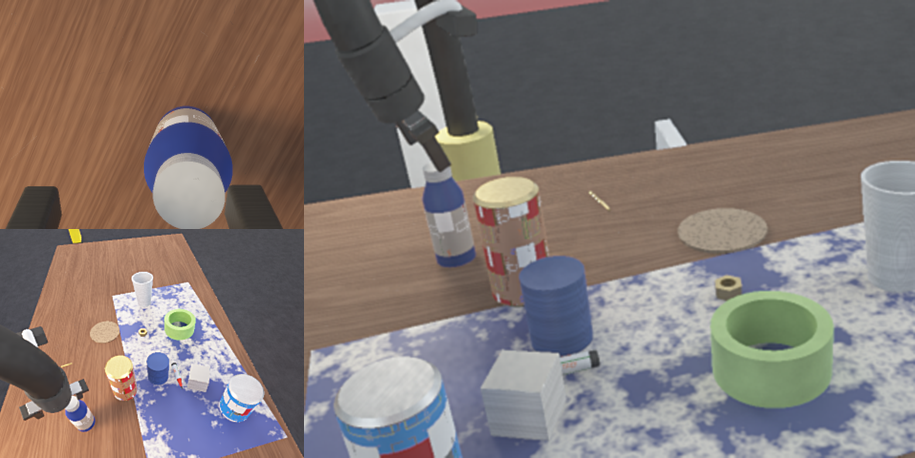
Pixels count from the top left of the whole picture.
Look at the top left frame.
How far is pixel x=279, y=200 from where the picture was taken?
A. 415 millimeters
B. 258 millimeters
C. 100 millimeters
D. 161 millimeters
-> B
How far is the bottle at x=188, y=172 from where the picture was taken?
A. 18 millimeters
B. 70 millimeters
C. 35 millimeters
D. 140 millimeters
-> D
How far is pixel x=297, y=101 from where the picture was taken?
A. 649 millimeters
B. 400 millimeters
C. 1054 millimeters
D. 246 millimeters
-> D
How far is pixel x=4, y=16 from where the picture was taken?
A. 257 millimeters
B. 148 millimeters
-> A
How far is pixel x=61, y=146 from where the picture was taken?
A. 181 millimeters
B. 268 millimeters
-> B
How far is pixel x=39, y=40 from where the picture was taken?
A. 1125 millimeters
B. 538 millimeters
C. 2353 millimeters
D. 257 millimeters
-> D
